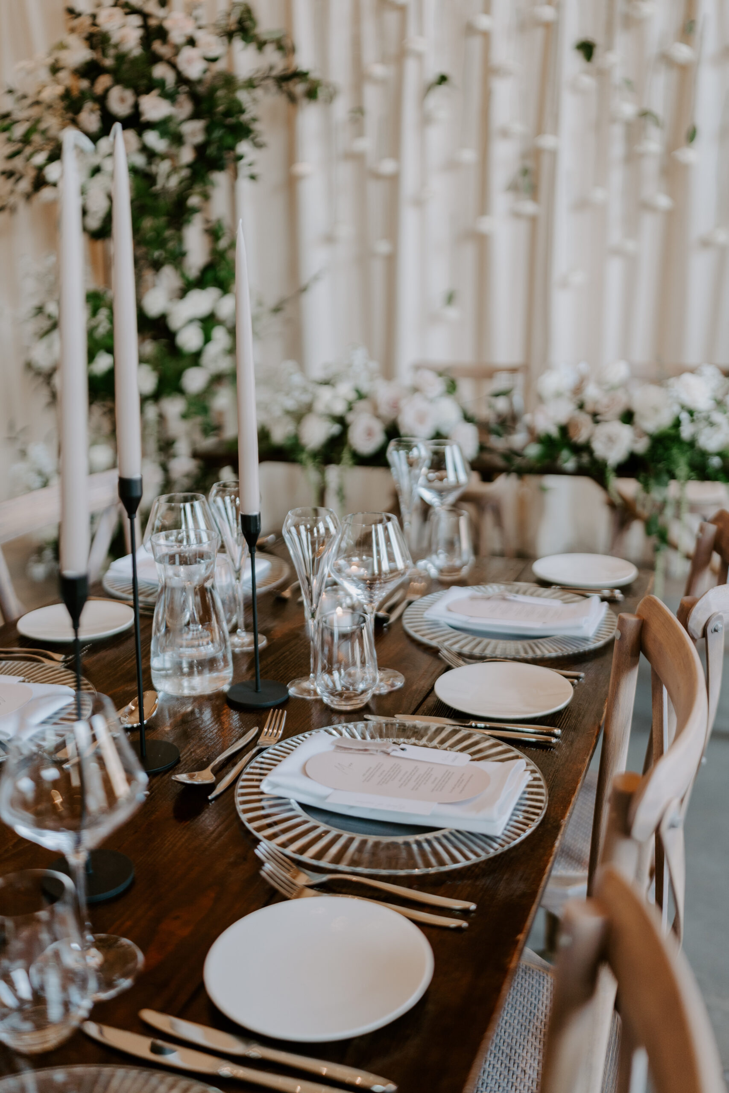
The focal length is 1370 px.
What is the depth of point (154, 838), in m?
1.363
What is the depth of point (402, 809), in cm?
135.9
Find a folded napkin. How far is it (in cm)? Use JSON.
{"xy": [401, 809], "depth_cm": 136.0}
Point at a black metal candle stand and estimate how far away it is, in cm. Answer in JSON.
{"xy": [143, 746], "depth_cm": 149.2}
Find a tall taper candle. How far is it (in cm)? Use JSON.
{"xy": [72, 365], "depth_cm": 116.4}
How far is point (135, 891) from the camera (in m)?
1.278
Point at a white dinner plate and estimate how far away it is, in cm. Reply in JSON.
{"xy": [317, 968], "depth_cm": 116.0}
